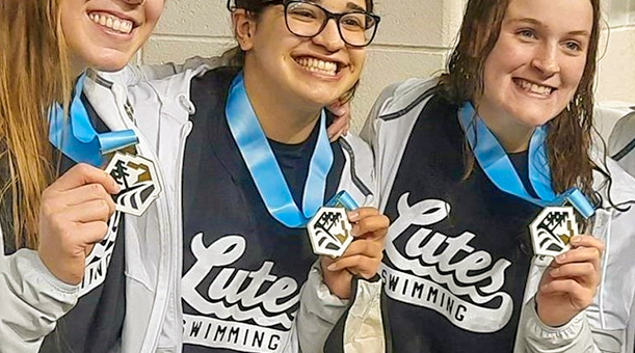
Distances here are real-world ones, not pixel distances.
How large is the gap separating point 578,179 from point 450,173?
218mm

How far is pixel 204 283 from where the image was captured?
6.05ft

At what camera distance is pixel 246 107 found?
74.0 inches

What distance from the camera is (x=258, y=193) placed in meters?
1.87

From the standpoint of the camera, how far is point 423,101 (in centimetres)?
203

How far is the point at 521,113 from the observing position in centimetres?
183

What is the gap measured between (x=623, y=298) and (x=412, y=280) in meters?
0.37

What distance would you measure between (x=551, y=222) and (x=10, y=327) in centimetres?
83

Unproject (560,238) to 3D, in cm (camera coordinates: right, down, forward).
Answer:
(38, 10, 175)

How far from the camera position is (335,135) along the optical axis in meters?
1.96

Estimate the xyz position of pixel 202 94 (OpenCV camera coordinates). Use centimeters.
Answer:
(-20, -14, 195)

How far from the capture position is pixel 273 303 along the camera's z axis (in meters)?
1.87

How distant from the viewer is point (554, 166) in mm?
1885

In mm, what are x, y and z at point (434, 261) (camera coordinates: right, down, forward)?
(202, 146, 1918)

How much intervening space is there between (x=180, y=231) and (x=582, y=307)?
0.65m

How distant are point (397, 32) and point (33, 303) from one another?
3.71ft

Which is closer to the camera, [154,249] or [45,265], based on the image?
[45,265]

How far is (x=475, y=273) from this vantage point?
1895 mm

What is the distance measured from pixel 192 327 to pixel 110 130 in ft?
1.16

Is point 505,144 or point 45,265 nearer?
point 45,265

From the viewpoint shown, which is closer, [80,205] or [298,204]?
[80,205]
